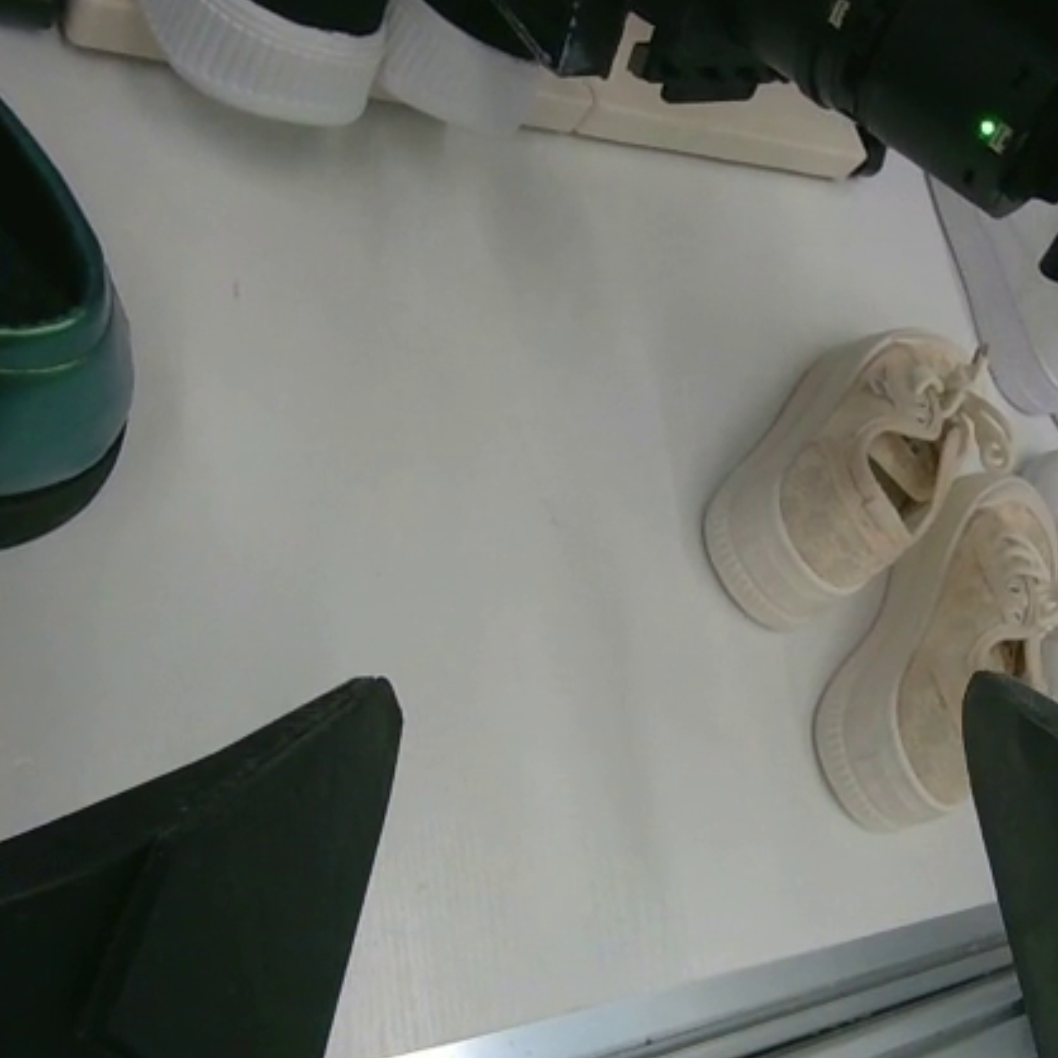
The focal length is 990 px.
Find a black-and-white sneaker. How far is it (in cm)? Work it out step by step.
Location: (284, 41)
Edges: (163, 45), (383, 45)
Apparent span = 383 - 163 = 220 px
Physical span ≈ 7.1 cm
Depth = focal length * physical span / apparent span = 990 * 7.1 / 220 = 31.9 cm
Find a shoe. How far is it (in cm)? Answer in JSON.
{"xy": [846, 482], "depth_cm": 43.8}
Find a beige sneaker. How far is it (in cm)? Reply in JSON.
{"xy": [975, 598], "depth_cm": 50.0}
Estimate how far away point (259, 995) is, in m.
0.103
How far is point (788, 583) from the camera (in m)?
0.455
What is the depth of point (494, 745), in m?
0.376
